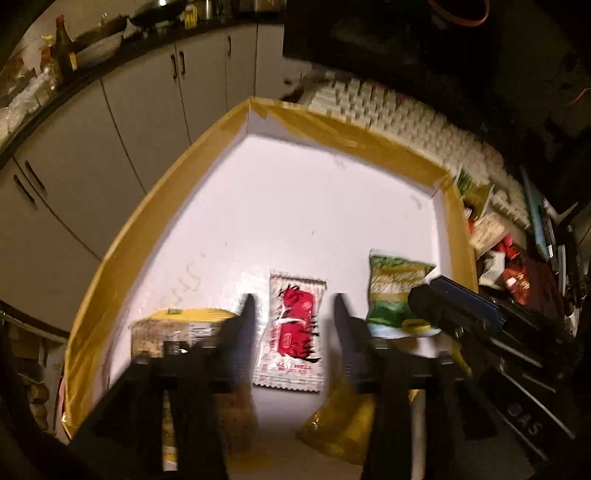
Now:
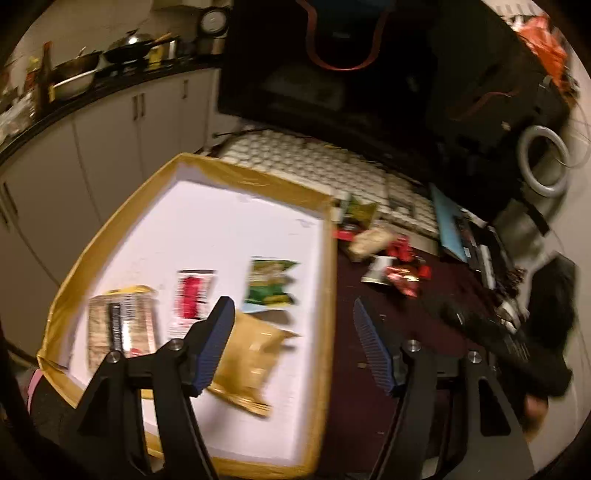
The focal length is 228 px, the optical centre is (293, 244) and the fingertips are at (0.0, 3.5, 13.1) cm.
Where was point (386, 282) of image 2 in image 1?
[499, 286]
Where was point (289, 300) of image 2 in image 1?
[434, 323]
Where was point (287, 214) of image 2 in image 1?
[399, 189]
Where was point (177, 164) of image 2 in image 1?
[246, 113]
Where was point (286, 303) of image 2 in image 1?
[431, 328]
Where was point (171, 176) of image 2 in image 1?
[238, 129]
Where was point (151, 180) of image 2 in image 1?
[210, 133]
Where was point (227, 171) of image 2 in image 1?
[318, 125]
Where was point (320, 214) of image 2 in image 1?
[434, 192]
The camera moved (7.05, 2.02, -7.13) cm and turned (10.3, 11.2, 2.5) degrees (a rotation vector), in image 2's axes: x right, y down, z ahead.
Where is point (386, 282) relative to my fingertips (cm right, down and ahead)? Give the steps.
Match in image 1: (499, 286)
Lens distortion: too large to triangulate
Depth ~ 25.6 cm
Right of the camera ~ 11.2 cm
Down from the camera ~ 4.6 cm
Offset = (right, down, depth) - fingertips = (11.2, 4.6, 25.6) - (0.0, 3.5, 13.1) = (11.2, 1.1, 12.5) cm
Between the fingers? no
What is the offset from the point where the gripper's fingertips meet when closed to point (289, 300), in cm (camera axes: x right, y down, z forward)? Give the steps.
Match in image 1: (434, 323)
Lens distortion: too large to triangulate
Depth ~ 19.4 cm
Right of the camera = (x - centre x) * depth / focal length = (289 - 293) * 19.4 / 228 = -0.3 cm
Down from the camera = (y - centre y) * depth / focal length = (300 - 244) * 19.4 / 228 = 4.8 cm
Offset = (right, down, depth) - fingertips = (-0.3, 4.8, 19.4) - (0.0, 3.5, 13.1) = (-0.3, 1.3, 6.3) cm
Between the fingers? no
